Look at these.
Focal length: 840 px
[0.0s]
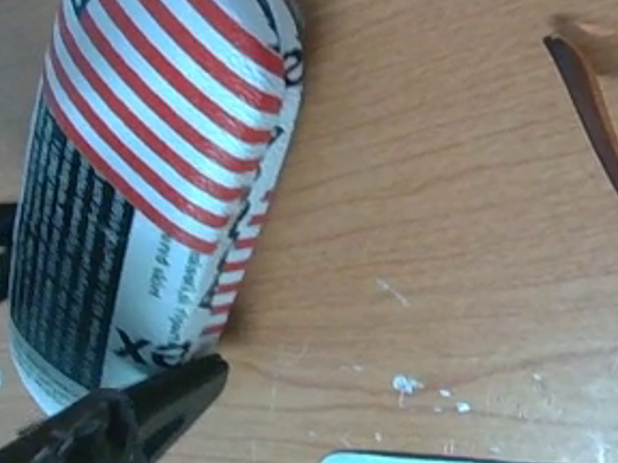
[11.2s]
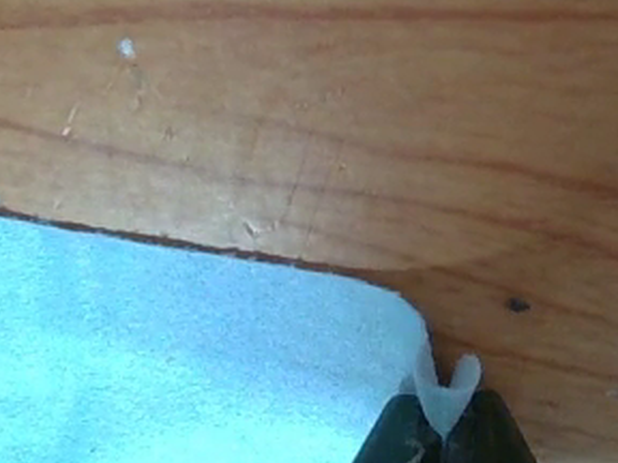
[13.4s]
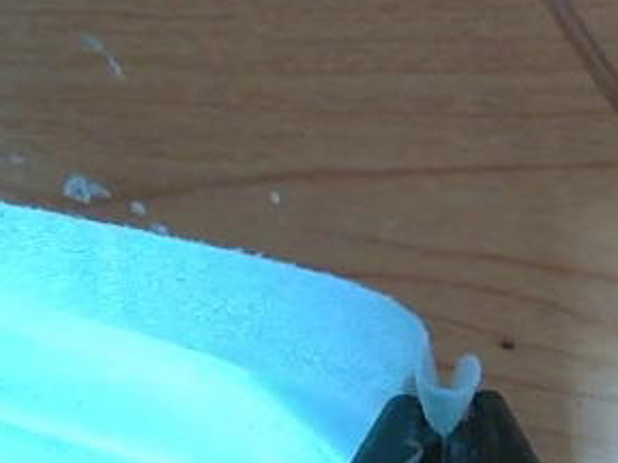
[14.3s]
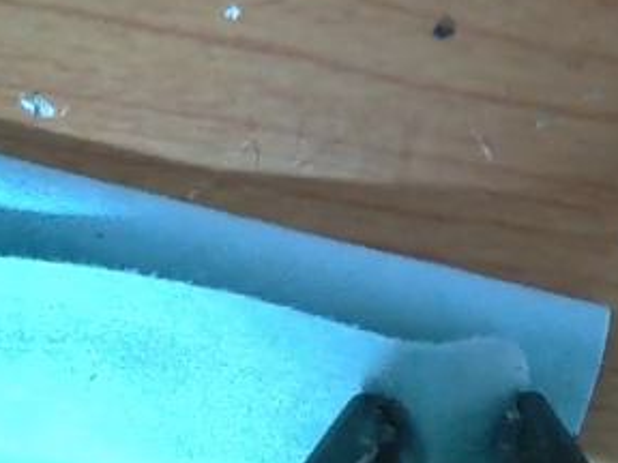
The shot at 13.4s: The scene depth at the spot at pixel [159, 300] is 0.124 metres.
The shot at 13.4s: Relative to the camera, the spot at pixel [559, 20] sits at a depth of 0.132 metres.
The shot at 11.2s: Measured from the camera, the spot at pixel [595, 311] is 0.087 metres away.
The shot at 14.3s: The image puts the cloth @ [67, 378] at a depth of 0.118 metres.
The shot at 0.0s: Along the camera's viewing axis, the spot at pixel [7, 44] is 0.275 metres out.
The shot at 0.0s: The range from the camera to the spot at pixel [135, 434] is 0.099 metres.
